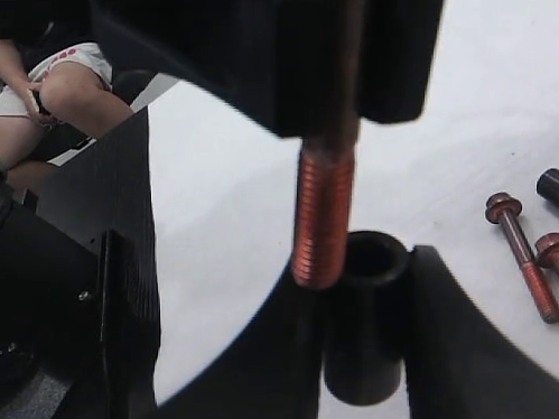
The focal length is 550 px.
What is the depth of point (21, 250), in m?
0.42
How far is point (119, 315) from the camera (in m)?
0.42
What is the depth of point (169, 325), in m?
0.39
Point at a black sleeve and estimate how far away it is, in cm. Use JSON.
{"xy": [366, 314], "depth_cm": 10.4}
